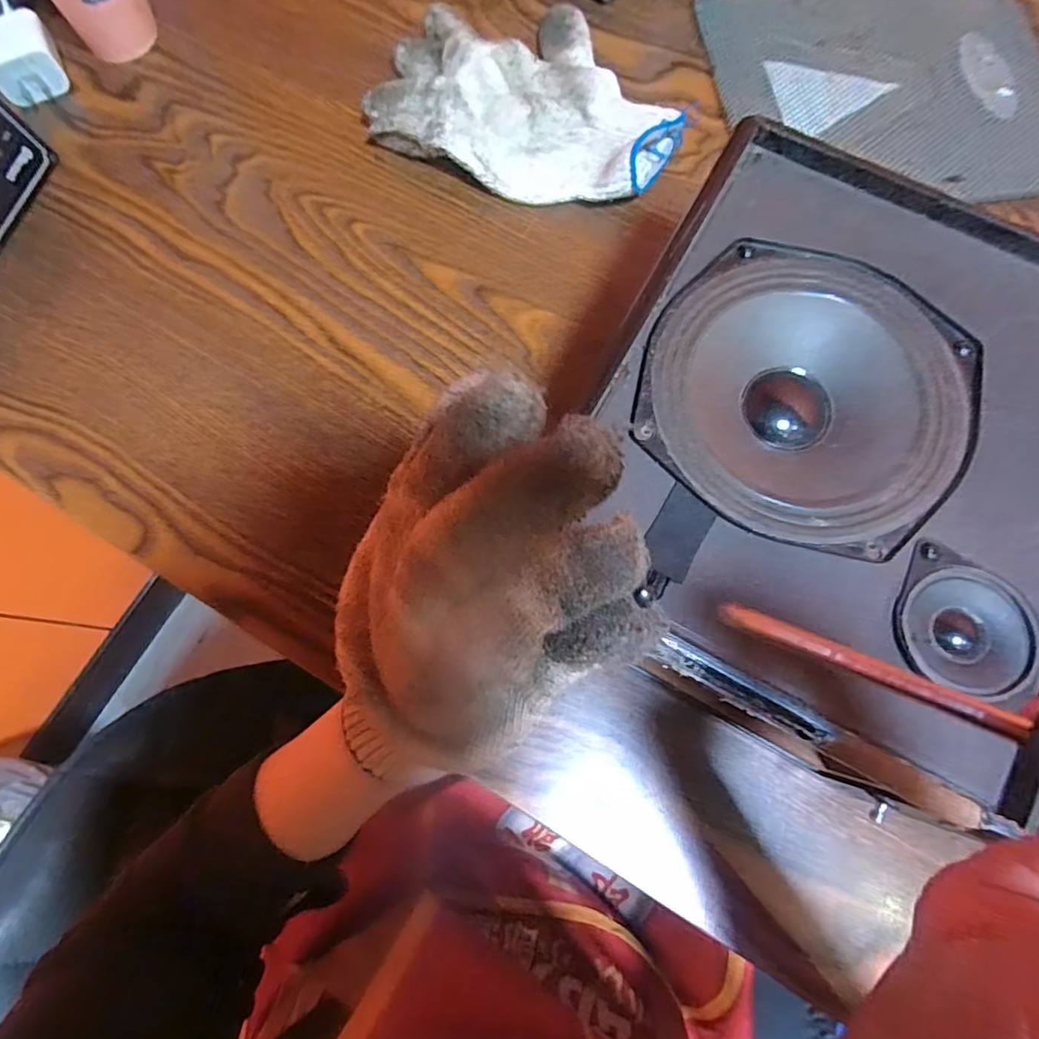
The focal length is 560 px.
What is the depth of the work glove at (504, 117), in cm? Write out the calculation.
Endpoints: (398, 44), (670, 162)
Physical size ≈ 19.2 cm
Size in the image = sqrt((670 - 398)^2 + (162 - 44)^2) = 296 px
Distance from the camera = focal length * physical size / size in the image = 560 * 19.2 / 296 = 36.3 cm
